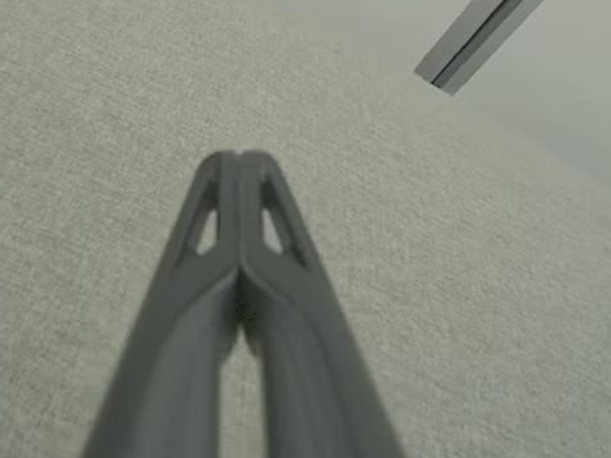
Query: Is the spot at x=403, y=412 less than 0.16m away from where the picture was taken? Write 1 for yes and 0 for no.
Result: 0
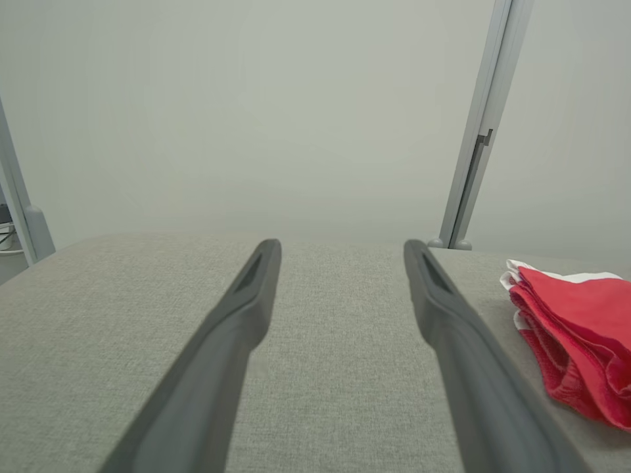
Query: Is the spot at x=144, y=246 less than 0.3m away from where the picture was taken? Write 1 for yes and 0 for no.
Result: 0
